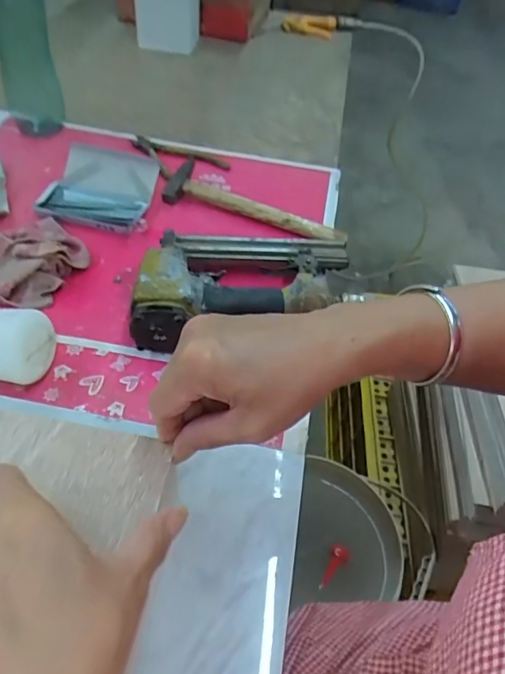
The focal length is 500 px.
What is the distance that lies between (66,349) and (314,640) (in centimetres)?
33.8

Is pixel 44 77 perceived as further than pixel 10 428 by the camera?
Yes

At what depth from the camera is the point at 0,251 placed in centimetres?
56.5

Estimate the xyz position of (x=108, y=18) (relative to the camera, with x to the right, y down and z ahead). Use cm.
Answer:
(-30.6, -67.8, 107.6)

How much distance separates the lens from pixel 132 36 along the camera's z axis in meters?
1.015

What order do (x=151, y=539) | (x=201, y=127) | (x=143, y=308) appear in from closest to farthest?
(x=151, y=539)
(x=143, y=308)
(x=201, y=127)

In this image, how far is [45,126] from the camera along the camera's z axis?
76.4 centimetres

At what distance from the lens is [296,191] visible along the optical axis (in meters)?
0.830

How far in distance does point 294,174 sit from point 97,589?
2.300ft

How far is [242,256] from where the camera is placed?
565 millimetres

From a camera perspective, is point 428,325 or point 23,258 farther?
point 23,258

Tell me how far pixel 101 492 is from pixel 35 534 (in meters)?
0.080

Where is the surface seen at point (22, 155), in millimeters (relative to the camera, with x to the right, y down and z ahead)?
(-328, -259, 722)

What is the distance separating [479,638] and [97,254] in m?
0.523

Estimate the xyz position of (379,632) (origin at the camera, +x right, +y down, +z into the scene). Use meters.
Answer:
(0.100, 0.231, 0.392)

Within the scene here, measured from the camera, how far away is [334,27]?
1214 mm

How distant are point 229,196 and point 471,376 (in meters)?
0.420

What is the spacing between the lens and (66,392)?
456 millimetres

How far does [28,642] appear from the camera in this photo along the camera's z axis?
175 millimetres

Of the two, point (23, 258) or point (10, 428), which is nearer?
point (10, 428)

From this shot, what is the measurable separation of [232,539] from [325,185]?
60.2cm

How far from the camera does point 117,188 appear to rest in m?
0.652

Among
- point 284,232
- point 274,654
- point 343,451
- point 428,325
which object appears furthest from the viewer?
point 343,451
